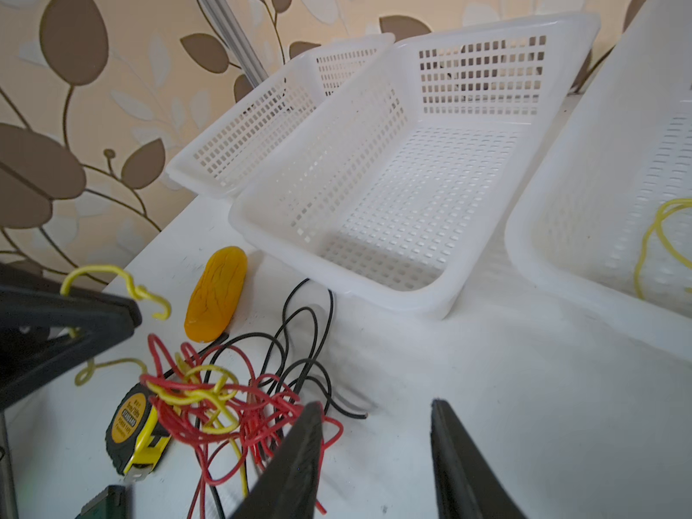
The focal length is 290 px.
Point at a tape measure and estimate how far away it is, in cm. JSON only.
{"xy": [136, 433], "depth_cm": 27.1}
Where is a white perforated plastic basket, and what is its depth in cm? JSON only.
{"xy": [375, 202], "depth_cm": 38.8}
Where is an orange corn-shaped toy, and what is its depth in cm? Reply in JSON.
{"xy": [213, 301], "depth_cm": 34.2}
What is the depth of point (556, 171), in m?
0.186
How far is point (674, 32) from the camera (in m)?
0.269
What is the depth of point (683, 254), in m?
0.223
